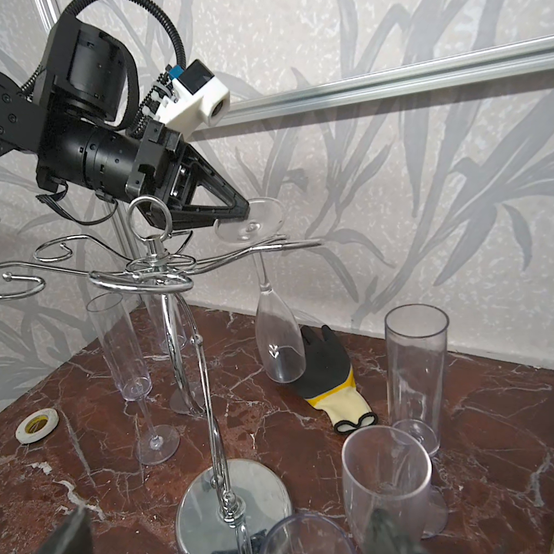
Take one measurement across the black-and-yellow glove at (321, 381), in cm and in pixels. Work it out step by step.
True size ≈ 9.2 cm
Opposite edges: (298, 393), (351, 368)
Size in the image = √((351 - 298)² + (393 - 368)²) = 59 px
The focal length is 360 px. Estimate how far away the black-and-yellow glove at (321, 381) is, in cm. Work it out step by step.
Depth = focal length × true size / size in the image = 360 × 9.2 / 59 = 56.1 cm
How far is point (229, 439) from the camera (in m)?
0.554
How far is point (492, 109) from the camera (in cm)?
46.3
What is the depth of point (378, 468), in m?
0.265
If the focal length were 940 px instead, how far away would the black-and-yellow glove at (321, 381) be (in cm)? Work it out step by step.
Depth = focal length × true size / size in the image = 940 × 9.2 / 59 = 146.6 cm
